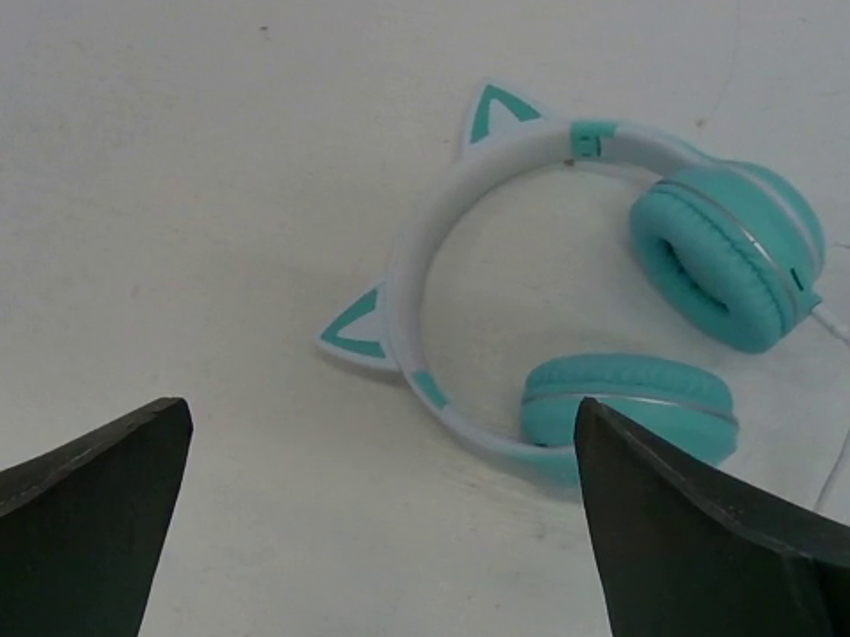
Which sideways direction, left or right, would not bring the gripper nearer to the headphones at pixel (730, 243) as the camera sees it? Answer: left
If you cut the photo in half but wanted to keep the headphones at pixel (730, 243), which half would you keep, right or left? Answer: right
